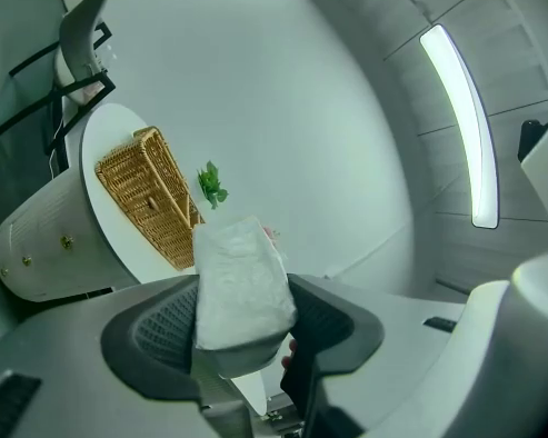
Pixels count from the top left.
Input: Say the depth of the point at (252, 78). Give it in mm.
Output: 763 mm
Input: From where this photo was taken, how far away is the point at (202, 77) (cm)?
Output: 68.3 cm
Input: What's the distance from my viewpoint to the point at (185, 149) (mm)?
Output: 729 mm
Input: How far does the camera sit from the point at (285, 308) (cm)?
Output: 8.4 cm
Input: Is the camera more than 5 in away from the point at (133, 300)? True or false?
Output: False
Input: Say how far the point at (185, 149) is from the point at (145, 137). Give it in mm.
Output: 618 mm
